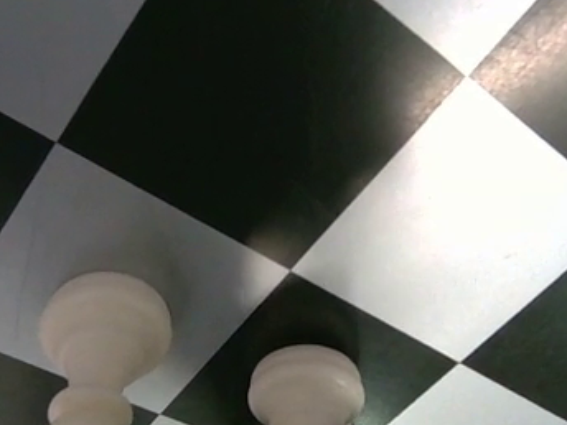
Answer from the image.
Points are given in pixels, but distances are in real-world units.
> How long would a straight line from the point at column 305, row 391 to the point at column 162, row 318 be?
~2 centimetres
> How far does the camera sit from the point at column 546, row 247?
Its depth is about 8 centimetres.
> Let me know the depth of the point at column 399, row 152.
Depth: 7 centimetres.
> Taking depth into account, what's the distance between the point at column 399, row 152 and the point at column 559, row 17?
Around 2 centimetres, point to point.
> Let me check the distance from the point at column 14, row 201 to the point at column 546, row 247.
Roughly 7 centimetres in a straight line.
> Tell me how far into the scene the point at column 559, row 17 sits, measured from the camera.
It's 7 centimetres away.
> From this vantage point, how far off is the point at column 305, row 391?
Looks like 8 centimetres.
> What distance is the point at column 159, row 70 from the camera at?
I'd say 7 centimetres.
